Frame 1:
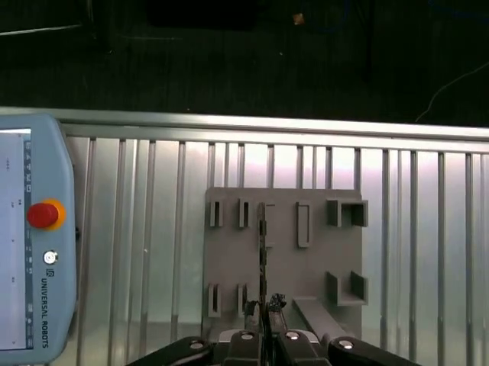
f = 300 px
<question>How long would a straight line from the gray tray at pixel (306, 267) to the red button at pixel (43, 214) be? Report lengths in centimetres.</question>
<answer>31.8cm</answer>
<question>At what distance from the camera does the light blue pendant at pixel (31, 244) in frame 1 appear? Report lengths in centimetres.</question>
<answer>35.3cm</answer>
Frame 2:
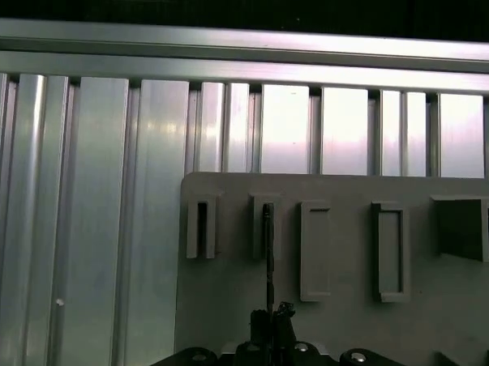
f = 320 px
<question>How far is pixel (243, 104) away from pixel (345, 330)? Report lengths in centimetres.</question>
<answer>15.7cm</answer>
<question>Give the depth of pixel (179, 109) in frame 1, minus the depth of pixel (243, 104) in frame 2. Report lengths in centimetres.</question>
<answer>99.2cm</answer>
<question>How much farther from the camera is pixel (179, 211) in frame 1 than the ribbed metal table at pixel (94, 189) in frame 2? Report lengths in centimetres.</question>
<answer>19.5cm</answer>
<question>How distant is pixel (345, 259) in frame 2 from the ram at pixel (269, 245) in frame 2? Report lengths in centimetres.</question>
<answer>6.3cm</answer>
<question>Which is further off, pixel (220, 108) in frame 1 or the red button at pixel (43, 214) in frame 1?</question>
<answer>pixel (220, 108) in frame 1</answer>
